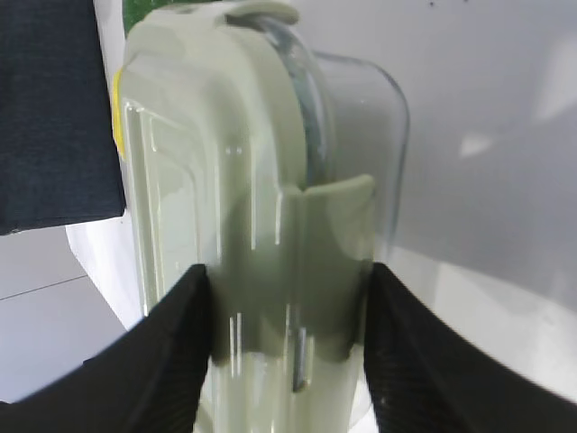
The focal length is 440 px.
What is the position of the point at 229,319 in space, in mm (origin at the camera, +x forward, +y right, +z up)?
(106, -15, -29)

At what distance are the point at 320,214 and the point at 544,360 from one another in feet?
0.257

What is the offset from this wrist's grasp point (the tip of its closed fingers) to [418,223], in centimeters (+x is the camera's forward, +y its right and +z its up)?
(2.1, 4.2, 1.8)

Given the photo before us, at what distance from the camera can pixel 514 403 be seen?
0.201 feet

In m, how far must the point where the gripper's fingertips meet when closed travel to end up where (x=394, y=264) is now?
0.051

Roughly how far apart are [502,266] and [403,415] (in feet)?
0.192

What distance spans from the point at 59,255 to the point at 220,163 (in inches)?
35.03

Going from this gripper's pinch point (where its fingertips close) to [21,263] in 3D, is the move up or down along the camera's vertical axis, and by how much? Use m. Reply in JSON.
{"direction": "down", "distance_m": 0.093}

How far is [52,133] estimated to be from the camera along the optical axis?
14.69 inches

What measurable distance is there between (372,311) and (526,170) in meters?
0.052

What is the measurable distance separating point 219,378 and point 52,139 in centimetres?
33.1

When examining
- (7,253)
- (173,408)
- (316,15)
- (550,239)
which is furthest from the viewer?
(7,253)

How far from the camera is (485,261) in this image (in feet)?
0.412

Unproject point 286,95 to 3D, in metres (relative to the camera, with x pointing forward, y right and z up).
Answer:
(0.091, -0.001, 0.022)

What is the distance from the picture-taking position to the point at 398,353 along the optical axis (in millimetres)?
86

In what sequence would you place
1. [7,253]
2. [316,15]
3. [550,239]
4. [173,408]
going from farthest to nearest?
[7,253] > [316,15] > [550,239] > [173,408]

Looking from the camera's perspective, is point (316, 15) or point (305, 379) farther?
point (316, 15)

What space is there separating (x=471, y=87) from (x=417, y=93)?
0.017 metres

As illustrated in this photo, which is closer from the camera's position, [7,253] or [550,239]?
[550,239]

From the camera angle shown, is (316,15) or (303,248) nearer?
(303,248)

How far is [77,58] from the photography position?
1.221 ft

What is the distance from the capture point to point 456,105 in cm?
12.2

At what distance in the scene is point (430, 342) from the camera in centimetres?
8.0

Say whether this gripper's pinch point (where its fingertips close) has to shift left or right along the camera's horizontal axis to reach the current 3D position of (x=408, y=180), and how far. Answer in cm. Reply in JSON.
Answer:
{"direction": "right", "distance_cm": 3.9}

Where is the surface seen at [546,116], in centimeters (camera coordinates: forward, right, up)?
(10.4, 6.0, 1.9)

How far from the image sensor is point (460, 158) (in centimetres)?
12.5

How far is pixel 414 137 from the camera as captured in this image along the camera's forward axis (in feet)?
0.446
